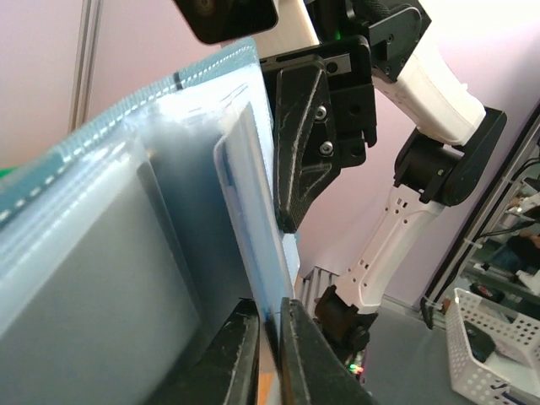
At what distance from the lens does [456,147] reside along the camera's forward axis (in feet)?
1.322

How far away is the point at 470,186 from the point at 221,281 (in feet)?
1.399

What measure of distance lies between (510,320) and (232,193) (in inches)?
38.66

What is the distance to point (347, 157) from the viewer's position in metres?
0.193

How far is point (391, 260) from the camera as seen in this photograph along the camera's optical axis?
465 mm

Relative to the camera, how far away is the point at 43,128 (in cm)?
78.2

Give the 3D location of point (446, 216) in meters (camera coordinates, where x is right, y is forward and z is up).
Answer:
(0.408, 0.746, -0.037)

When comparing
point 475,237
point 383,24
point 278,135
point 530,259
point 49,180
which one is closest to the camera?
point 49,180

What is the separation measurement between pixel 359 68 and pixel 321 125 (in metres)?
0.039

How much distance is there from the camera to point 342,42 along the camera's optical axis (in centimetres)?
17.0

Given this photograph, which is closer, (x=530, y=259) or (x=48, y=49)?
(x=48, y=49)

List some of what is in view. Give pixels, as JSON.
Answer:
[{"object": "light blue credit card", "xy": [253, 219]}, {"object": "clear-grey sleeve", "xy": [102, 279]}]

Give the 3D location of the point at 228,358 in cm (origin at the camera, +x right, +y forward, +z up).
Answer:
(-0.7, 6.0, -2.9)

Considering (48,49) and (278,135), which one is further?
(48,49)

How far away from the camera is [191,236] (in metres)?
0.092

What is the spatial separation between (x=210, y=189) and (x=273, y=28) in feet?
0.415

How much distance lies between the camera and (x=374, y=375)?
0.586 m

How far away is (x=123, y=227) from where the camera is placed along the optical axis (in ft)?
0.235
